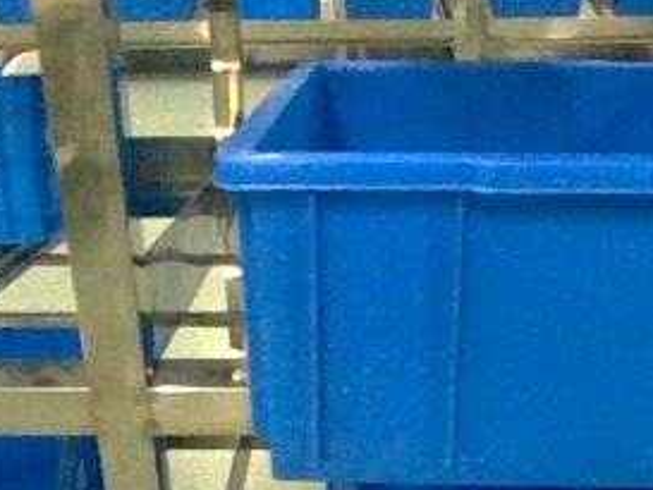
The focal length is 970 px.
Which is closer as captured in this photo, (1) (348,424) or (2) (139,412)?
(1) (348,424)

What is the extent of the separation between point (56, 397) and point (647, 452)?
36.9cm

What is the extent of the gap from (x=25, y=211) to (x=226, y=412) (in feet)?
1.351

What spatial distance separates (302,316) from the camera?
46.5cm

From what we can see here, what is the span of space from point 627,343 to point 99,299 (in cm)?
31.4

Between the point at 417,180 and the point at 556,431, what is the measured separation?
15.1 cm

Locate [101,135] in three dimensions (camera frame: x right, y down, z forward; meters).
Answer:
(-0.127, -0.062, 0.562)

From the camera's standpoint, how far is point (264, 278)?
1.520ft

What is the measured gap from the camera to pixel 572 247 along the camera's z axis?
445 millimetres

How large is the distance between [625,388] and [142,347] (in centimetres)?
30.2

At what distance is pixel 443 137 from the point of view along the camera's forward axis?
0.899 metres

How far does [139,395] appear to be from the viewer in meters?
0.630

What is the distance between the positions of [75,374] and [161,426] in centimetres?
6.8

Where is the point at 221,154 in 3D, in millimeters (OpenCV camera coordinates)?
(-48, -41, 450)

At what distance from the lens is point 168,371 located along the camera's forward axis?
66.3 cm

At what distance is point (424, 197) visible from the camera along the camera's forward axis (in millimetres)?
440

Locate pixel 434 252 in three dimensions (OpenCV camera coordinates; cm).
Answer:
(5.0, 0.4, 44.9)

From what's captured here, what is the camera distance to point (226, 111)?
50.42 inches

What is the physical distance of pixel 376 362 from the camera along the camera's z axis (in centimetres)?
47.1
